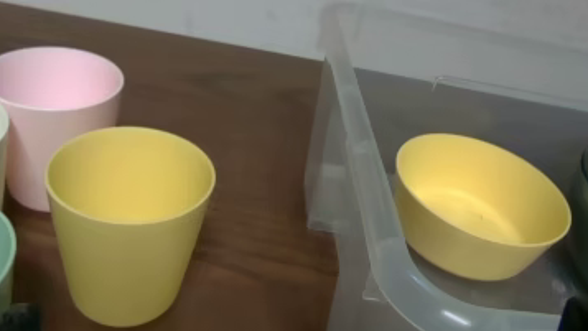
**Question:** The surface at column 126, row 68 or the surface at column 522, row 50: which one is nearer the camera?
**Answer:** Going with the surface at column 522, row 50.

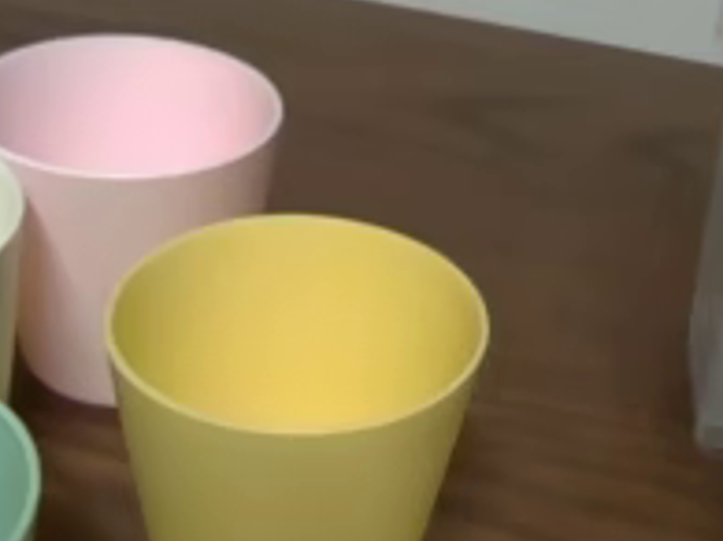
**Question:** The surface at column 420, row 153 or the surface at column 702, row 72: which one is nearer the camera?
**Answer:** Going with the surface at column 420, row 153.

